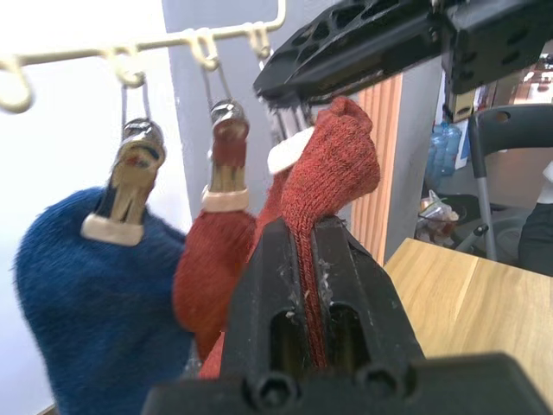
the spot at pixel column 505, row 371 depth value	4.6 cm
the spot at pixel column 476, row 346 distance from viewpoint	34.5 cm
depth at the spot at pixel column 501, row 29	10.1 cm
